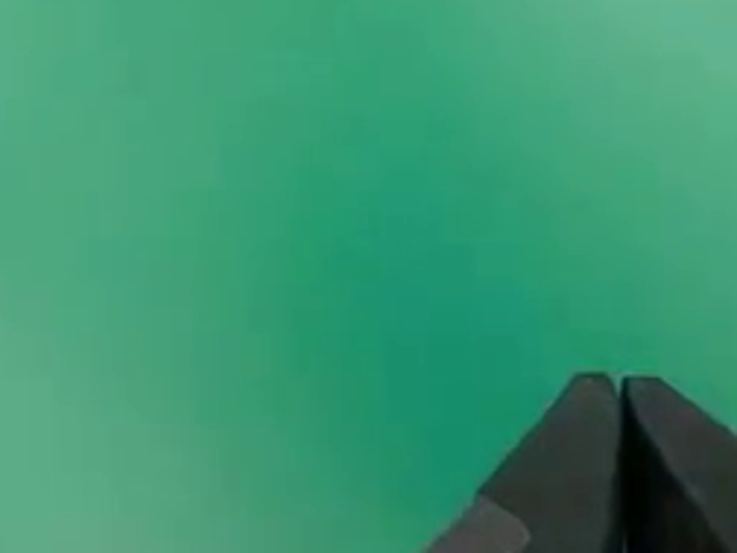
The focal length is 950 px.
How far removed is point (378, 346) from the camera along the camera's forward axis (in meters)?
0.164

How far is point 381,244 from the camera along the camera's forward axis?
17.6 centimetres

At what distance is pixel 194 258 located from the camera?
0.181 meters

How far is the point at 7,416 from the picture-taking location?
170 mm

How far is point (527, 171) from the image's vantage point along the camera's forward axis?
18.0 cm

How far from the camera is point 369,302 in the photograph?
0.169 m

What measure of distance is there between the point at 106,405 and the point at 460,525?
4.29 inches

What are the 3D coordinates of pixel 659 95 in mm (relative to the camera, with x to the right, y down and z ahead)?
(59, -37, 185)

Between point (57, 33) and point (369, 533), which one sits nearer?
point (369, 533)

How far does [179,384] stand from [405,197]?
5.2 centimetres

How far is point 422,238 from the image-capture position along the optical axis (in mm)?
175

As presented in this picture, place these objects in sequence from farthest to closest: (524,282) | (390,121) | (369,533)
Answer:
(390,121) → (524,282) → (369,533)

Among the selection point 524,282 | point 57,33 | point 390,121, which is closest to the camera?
point 524,282

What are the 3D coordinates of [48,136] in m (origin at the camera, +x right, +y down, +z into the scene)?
(-0.063, -0.028, 0.203)

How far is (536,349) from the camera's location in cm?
16.0

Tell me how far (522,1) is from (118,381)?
4.49 inches

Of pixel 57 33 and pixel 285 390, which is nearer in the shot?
pixel 285 390

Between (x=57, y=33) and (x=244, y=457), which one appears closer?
(x=244, y=457)

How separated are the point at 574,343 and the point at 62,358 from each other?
0.088 metres

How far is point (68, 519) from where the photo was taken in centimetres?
15.8

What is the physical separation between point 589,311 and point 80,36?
0.421 ft

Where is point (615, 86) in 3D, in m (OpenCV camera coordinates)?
(0.051, -0.039, 0.188)

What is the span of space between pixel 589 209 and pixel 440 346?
3.9 cm
